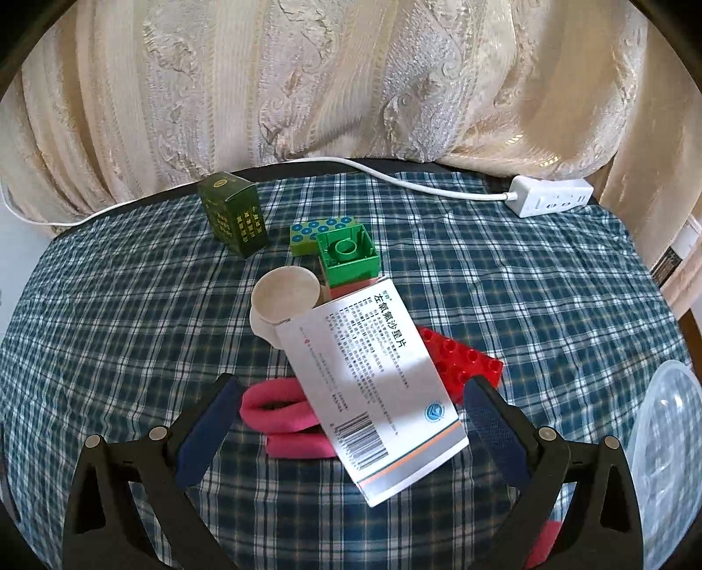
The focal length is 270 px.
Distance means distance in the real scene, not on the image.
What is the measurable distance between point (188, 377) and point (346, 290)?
132 millimetres

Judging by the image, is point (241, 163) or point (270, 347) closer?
point (270, 347)

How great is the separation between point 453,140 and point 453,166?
47mm

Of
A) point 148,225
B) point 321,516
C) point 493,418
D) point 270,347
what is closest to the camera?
point 493,418

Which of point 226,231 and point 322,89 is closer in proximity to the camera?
point 226,231

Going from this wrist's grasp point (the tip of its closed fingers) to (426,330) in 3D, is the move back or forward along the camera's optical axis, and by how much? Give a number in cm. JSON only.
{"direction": "forward", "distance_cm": 3.0}

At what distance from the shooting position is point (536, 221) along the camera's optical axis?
26.5 centimetres

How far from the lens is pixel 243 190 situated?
0.189 metres

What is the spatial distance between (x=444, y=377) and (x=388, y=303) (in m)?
0.058

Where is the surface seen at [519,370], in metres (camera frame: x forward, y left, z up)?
(0.161, -0.120, -0.053)

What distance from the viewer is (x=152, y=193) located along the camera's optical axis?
1.136 ft

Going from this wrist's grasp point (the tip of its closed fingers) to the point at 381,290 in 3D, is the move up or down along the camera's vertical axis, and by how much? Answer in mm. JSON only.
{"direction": "up", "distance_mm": 38}

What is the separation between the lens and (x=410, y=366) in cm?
12.5

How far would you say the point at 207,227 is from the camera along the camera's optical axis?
268 mm

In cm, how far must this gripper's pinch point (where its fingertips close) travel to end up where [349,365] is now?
1.1

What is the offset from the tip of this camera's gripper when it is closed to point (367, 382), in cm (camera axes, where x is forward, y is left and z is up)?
(-1.2, -0.7, -0.5)

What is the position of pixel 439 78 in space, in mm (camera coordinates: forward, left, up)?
(186, -84, 209)

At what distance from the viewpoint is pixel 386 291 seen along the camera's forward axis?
5.25 inches

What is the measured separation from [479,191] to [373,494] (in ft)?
1.111

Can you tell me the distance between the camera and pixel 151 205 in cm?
32.2

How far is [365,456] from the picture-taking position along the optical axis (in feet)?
0.355

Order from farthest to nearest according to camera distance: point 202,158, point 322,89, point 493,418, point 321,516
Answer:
point 202,158
point 322,89
point 321,516
point 493,418

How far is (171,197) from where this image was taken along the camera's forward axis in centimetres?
32.9

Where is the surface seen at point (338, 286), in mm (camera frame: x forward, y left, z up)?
(162, 8, 6)

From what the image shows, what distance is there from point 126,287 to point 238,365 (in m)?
0.186

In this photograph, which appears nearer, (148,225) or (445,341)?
(445,341)

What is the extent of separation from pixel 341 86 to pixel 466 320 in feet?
0.881
